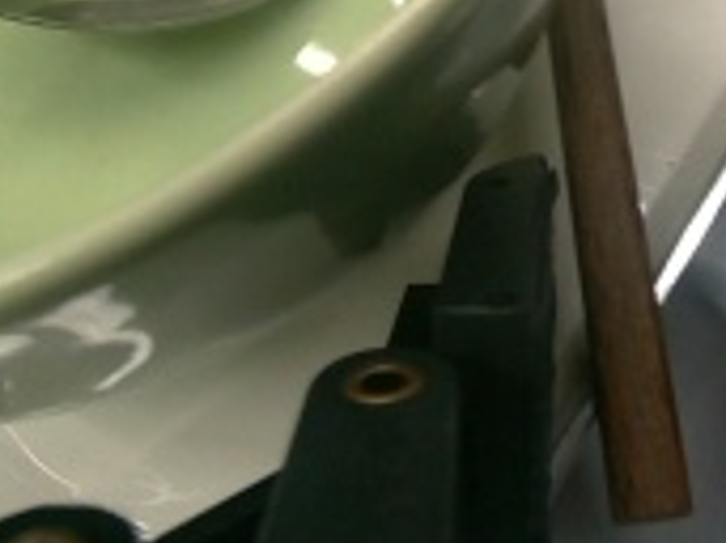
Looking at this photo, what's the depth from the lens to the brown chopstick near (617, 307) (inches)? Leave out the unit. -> 3.2
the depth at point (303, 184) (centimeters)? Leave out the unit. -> 6.2
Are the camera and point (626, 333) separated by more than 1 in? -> yes
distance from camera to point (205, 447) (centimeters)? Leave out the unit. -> 11.8
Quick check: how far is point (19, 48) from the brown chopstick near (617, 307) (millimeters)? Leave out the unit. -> 90
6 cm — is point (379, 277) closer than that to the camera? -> no
